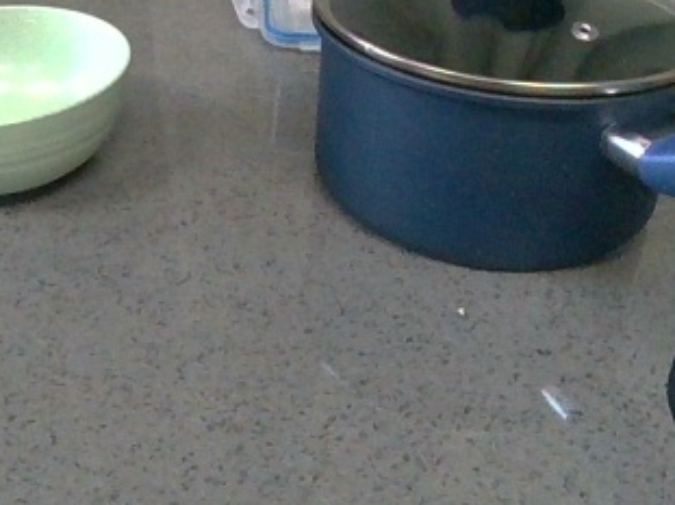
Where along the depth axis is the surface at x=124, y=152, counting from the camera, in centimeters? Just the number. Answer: 43.3
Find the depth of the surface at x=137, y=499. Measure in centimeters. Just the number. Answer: 27.1
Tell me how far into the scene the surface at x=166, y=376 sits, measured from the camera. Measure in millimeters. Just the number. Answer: 313
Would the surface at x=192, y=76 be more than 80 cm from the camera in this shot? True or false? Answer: false
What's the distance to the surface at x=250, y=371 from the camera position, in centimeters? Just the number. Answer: 31.9
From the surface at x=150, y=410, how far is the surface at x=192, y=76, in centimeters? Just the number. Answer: 26.6
